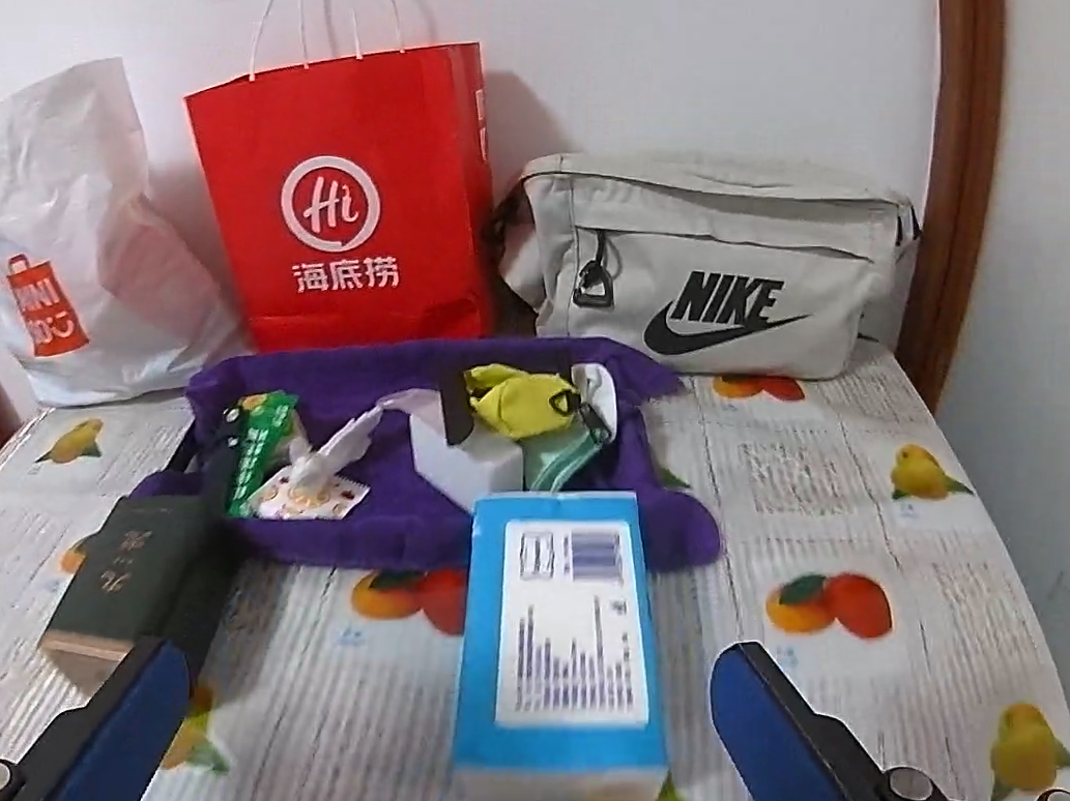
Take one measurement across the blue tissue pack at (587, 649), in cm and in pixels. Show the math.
Real size ≈ 8.8 cm
Endpoints: (460, 649), (657, 649)
Size in pixels = 657 - 460 = 197 px
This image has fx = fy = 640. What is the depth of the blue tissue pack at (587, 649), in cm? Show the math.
Depth = focal length * real size / size in pixels = 640 * 8.8 / 197 = 28.6 cm
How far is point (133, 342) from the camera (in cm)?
52.4
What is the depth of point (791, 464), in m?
0.426
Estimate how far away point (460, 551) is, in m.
0.377
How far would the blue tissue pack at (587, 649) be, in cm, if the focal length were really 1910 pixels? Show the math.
Depth = focal length * real size / size in pixels = 1910 * 8.8 / 197 = 85.3 cm
